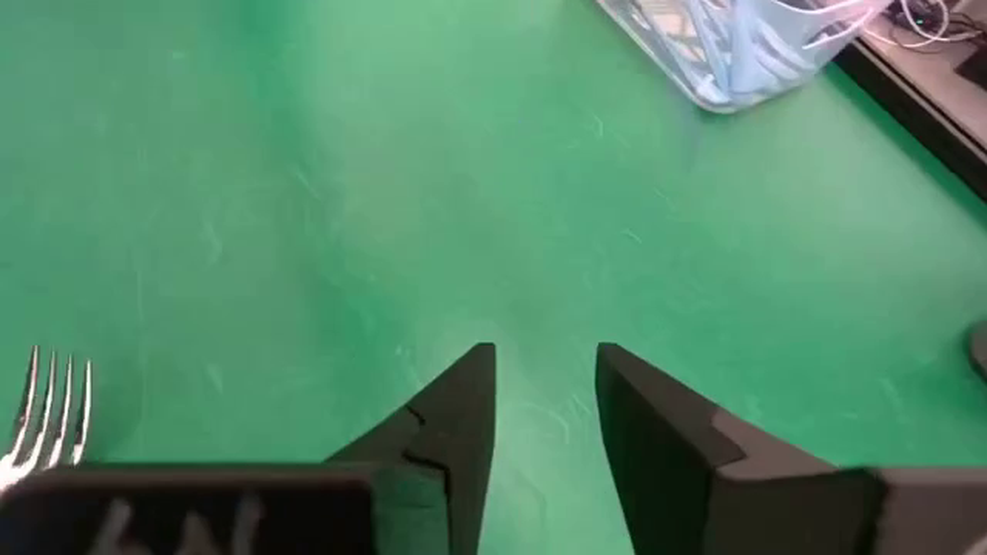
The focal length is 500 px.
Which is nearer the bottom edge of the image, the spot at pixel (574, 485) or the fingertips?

the spot at pixel (574, 485)

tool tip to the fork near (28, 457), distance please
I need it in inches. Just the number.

7.9

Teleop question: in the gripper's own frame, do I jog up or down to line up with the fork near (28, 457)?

down

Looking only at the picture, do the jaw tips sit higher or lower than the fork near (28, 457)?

higher

